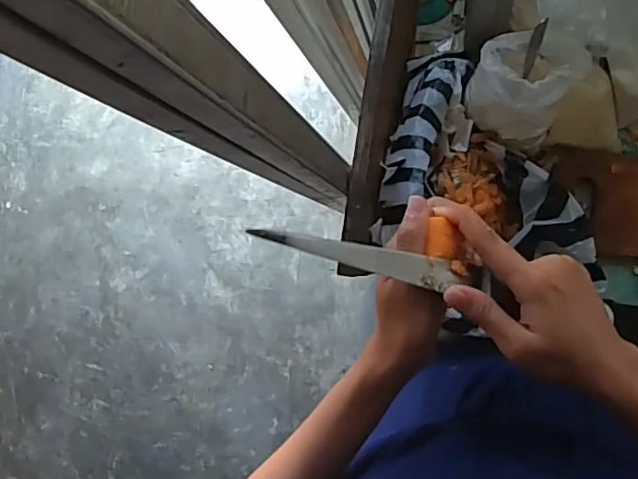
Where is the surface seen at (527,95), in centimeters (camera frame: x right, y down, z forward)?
(18.0, -12.4, 45.9)

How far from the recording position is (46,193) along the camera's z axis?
157.1cm

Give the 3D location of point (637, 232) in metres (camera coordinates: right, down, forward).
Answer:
(0.343, -0.003, 0.546)

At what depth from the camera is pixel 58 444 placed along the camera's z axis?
1.55 m

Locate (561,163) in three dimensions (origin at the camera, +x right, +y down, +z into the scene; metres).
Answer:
(0.267, -0.083, 0.584)

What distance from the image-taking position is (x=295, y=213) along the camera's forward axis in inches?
55.27

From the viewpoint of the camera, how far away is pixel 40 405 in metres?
1.58

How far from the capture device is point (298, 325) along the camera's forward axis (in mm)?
1394

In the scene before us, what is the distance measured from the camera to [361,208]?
1.559 ft

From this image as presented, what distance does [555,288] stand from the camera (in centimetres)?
30.4

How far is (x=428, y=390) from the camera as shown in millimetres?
464

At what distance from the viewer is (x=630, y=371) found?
0.30 metres
